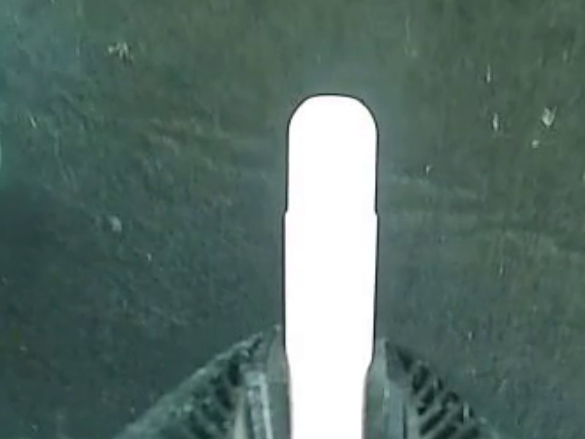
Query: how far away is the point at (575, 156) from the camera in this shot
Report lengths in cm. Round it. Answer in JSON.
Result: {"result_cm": 21}
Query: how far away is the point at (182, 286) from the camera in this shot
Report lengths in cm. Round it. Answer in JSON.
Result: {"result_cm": 23}
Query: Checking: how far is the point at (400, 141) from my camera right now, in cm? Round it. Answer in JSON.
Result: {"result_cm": 21}
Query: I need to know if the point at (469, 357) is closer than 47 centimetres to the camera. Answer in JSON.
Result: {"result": true}
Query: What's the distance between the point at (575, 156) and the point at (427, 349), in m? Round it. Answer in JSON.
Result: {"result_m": 0.07}
